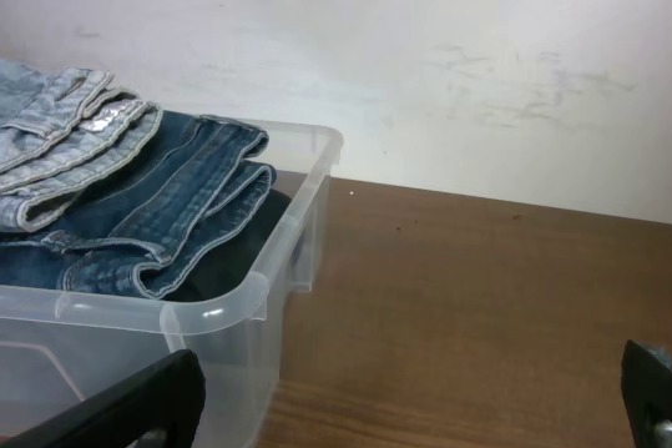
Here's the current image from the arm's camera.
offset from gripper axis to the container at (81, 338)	left 5.6 inches, down 2.1 inches
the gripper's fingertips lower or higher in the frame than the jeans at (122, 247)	lower
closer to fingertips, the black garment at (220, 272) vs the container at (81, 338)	the container
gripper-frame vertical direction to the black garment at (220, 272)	down
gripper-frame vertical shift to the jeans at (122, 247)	down 1.4 inches
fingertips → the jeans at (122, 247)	7.9 inches
